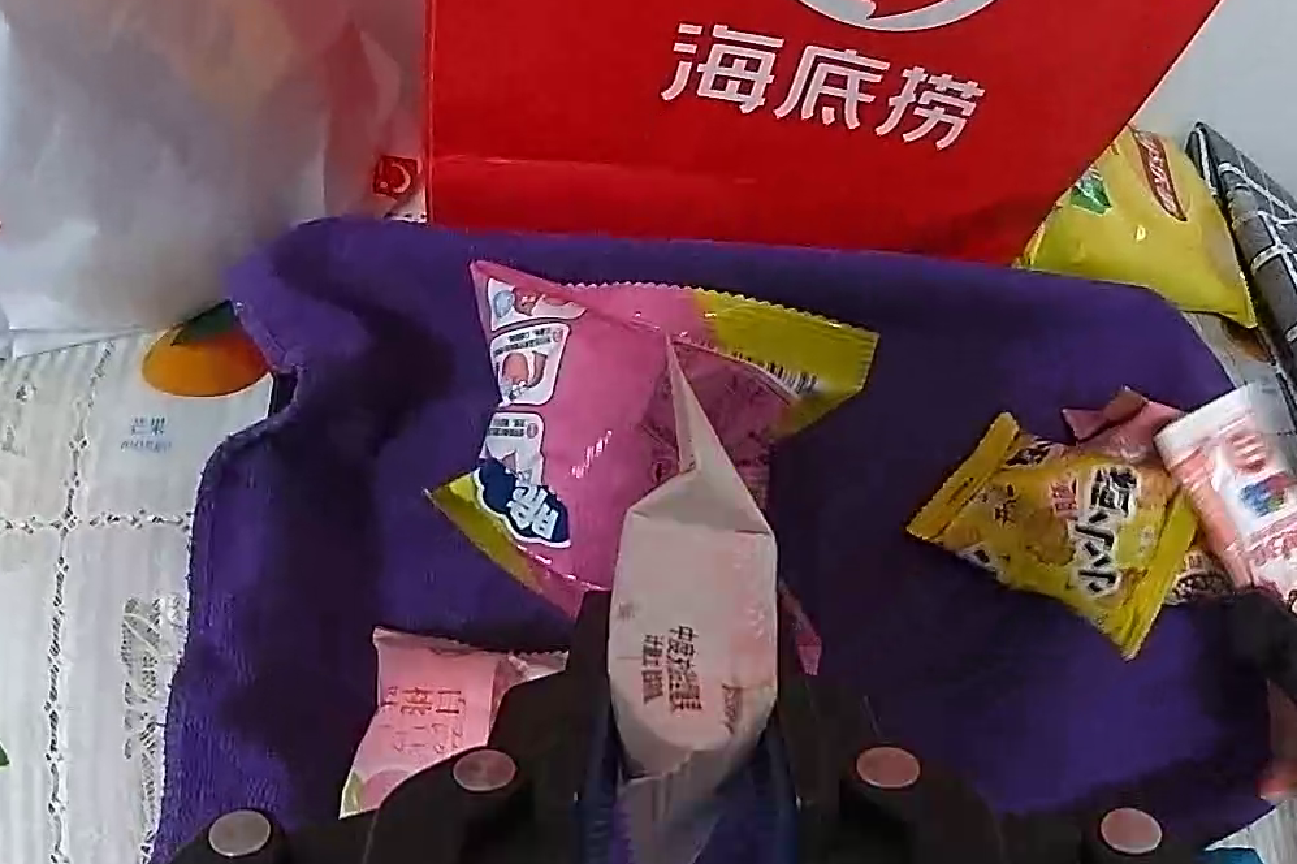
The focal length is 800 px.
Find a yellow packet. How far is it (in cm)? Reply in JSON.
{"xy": [1071, 539], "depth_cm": 21.2}
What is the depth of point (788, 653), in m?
0.10
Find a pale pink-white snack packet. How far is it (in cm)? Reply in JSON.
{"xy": [694, 617], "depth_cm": 9.5}
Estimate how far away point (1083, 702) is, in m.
0.22
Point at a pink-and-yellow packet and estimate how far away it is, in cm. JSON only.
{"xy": [588, 422], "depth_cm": 16.7}
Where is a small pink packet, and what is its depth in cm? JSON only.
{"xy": [419, 708], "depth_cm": 15.7}
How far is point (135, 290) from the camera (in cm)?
19.0
